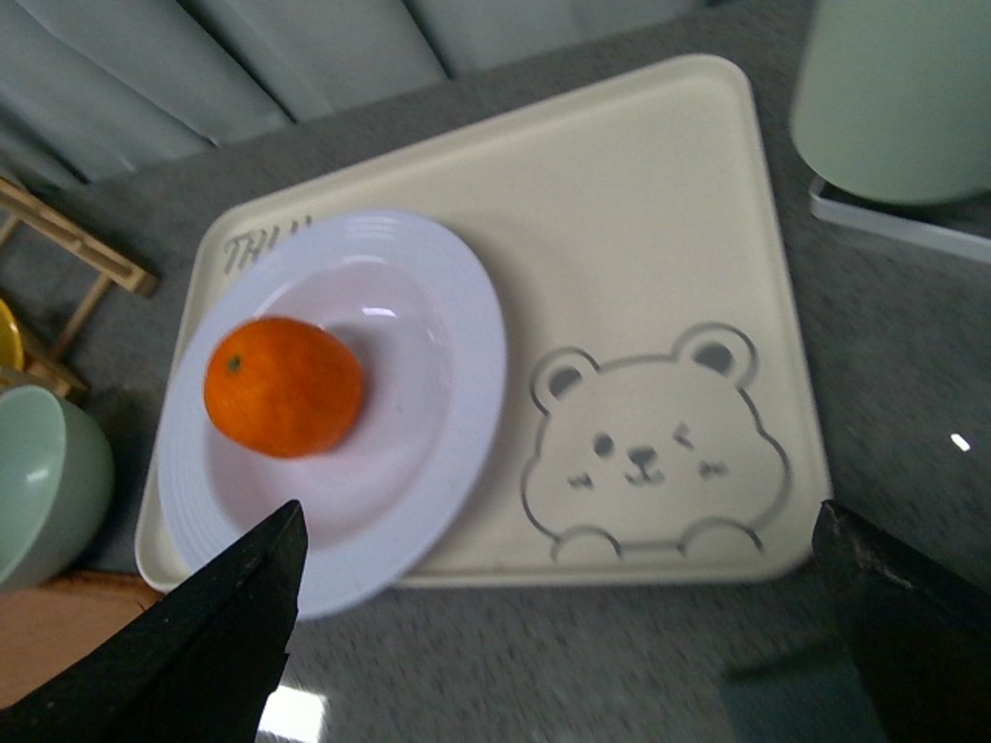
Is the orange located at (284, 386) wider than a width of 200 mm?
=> no
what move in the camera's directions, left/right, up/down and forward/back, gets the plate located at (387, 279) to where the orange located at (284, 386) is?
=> left: 38 mm, down: 61 mm, back: 64 mm
